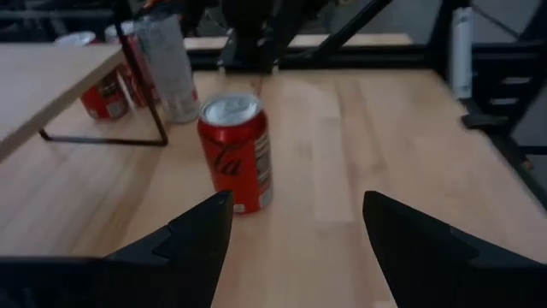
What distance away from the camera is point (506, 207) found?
296mm

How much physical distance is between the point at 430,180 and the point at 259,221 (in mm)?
208

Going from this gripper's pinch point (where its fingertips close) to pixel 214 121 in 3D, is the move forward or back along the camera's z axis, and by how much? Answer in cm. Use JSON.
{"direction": "forward", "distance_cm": 12.0}

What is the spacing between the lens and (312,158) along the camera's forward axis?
0.364m

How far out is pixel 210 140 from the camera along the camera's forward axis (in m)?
0.234

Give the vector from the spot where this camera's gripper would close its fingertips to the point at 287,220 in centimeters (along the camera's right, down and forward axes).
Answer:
(0.3, 4.9, 18.8)

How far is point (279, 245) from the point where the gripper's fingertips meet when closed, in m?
0.181

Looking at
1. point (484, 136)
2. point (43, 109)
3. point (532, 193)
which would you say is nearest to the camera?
point (43, 109)

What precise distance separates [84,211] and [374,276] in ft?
1.060

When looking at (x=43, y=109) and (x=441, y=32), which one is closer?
(x=43, y=109)

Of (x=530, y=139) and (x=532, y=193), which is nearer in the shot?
(x=532, y=193)

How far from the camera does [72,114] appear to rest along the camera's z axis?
473 millimetres

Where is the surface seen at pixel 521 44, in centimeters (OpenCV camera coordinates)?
(48.4, -22.1, 53.9)

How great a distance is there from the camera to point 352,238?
27.8 centimetres

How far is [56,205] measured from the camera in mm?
327

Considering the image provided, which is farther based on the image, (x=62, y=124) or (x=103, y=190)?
(x=62, y=124)

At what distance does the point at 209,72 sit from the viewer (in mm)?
566

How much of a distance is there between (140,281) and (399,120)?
17.03 inches

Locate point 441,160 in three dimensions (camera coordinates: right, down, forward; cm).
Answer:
(21.3, 0.5, 35.2)

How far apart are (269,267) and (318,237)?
58mm

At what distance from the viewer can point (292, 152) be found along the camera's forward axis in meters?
0.375

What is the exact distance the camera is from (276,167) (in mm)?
357

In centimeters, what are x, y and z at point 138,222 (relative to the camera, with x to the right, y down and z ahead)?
(-15.2, 7.2, 30.4)

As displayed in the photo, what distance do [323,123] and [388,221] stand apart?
0.343m

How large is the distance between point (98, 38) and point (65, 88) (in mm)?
228

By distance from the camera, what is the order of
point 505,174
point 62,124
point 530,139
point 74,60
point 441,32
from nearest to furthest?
point 74,60 < point 505,174 < point 62,124 < point 441,32 < point 530,139

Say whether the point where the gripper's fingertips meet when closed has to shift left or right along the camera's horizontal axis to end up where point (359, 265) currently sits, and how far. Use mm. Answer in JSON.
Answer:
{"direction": "right", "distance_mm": 68}
